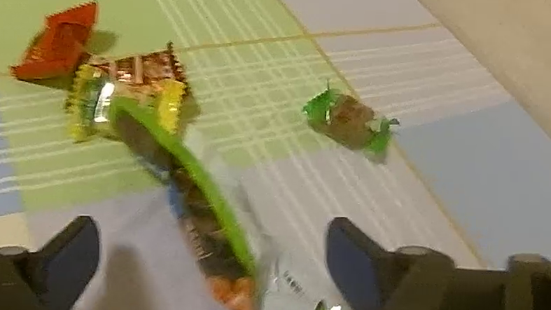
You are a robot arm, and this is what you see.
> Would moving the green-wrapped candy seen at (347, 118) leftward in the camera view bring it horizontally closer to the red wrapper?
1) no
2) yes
2)
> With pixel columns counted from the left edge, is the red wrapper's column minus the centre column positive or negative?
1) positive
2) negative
2)
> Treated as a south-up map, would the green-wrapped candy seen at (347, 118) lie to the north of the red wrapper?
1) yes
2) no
1)
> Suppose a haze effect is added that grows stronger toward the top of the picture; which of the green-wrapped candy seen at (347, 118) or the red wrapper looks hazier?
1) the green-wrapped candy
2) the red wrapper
2)
